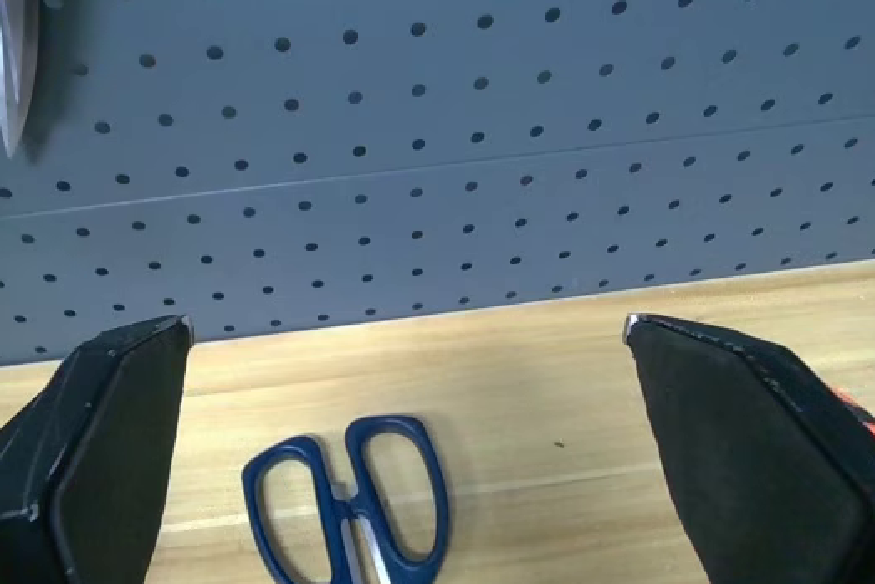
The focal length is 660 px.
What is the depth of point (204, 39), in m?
0.224
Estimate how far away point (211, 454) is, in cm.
29.2
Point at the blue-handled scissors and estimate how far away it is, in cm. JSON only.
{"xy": [404, 578], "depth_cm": 24.4}
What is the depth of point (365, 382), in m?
0.314
